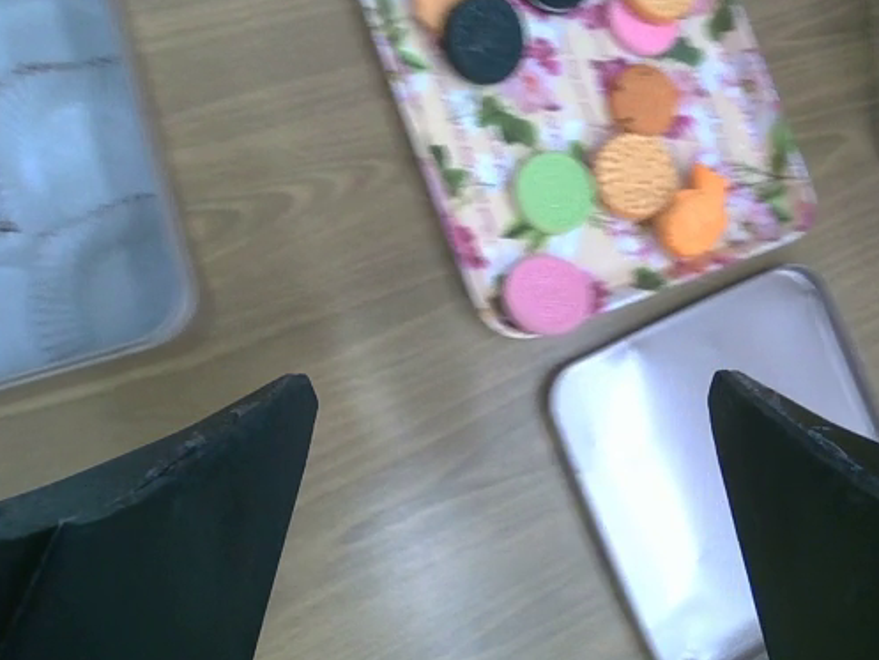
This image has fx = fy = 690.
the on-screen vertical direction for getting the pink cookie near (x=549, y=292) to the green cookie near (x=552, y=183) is up
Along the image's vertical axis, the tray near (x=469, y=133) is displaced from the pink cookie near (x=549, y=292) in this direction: up.
